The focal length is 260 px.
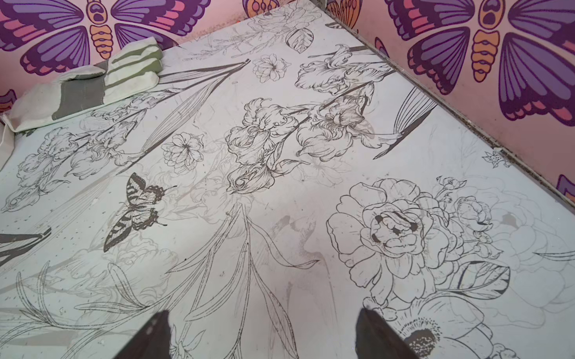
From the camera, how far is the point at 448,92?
1.240 feet

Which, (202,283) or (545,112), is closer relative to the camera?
(202,283)

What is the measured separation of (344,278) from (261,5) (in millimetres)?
502

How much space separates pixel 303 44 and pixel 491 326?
385 millimetres

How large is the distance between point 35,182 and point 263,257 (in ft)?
1.037

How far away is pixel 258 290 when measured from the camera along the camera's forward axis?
0.744ft

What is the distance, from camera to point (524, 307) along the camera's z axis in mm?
210

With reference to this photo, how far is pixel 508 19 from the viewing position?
28.3 cm

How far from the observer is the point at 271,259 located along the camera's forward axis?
24.0 cm

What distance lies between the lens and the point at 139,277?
0.238m

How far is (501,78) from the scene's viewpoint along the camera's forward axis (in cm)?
31.1

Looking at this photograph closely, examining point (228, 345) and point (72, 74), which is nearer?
point (228, 345)

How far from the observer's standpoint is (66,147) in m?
0.340

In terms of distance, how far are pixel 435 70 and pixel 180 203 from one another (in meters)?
0.372

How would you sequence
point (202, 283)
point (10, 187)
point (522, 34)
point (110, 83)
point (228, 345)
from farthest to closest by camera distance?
point (110, 83) → point (10, 187) → point (522, 34) → point (202, 283) → point (228, 345)

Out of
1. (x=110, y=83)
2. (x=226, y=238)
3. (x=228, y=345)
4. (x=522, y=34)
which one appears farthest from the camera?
(x=110, y=83)

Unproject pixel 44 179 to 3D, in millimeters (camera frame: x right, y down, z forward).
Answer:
(-314, 0, 312)

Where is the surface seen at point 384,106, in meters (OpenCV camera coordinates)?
(0.115, -0.083, 0.332)

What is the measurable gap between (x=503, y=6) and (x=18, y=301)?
545 mm

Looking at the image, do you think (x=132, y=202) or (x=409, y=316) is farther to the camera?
(x=132, y=202)

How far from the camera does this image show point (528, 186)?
0.262 m

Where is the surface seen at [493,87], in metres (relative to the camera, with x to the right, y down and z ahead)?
(0.231, -0.097, 0.322)

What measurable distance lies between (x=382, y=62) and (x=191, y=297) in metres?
0.357
